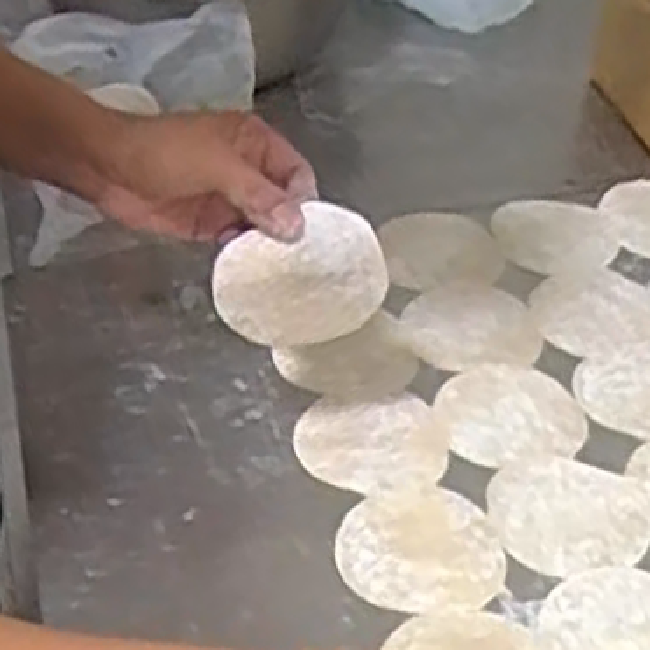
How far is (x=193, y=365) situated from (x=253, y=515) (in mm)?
120

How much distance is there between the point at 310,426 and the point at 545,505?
13.8 centimetres

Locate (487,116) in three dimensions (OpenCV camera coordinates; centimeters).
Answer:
(13.5, -17.3, 103.2)

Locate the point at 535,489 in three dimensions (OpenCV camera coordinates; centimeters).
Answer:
(11.7, 9.1, 70.2)

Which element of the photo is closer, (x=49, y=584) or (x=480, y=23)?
(x=49, y=584)

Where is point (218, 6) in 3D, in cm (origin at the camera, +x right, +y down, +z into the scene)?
(-7.5, -22.5, 87.4)

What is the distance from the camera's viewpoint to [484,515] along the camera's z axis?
0.685 metres

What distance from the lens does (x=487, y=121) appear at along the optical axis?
103.3 cm

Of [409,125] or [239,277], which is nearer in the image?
[239,277]

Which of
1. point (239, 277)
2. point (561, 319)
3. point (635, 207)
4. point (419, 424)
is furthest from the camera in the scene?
point (635, 207)

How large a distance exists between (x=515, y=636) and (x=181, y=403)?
9.15 inches

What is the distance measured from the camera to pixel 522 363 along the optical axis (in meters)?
0.772

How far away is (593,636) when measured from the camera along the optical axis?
0.623 meters

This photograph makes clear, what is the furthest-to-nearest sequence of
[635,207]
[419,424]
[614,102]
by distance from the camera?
1. [614,102]
2. [635,207]
3. [419,424]

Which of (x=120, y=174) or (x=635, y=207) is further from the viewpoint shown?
(x=635, y=207)

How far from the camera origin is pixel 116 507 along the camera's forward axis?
0.677 metres

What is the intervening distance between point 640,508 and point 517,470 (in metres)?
0.069

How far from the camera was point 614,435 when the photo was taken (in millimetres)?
728

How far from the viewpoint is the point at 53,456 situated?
29.35 inches

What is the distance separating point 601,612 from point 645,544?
2.19 inches

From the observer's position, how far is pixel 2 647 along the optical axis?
444 millimetres

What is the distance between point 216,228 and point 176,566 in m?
0.179

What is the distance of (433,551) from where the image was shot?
0.664 meters
